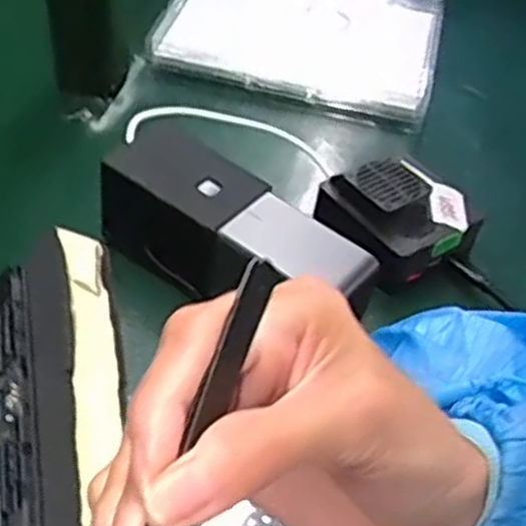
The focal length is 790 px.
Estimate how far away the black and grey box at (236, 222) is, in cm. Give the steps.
Opposite edges: (108, 154), (359, 314)
Actual span ≈ 17.0 cm
Span in pixels = √((359 − 108)² + (314 − 154)²) = 298 px
Depth = focal length × actual span / span in pixels = 790 × 17.0 / 298 = 45.1 cm
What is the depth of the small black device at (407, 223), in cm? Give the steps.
Opposite edges: (367, 162), (466, 261)
Actual span ≈ 8.6 cm
Span in pixels = √((466 − 367)² + (261 − 162)²) = 140 px
Depth = focal length × actual span / span in pixels = 790 × 8.6 / 140 = 48.5 cm
